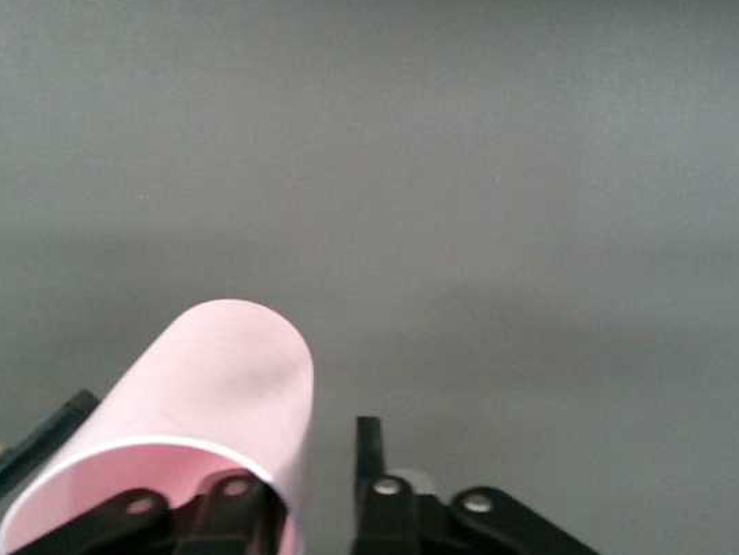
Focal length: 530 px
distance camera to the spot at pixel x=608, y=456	18.8 inches
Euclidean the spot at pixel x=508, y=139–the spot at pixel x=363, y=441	12.1 inches
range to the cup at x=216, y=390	5.8 inches
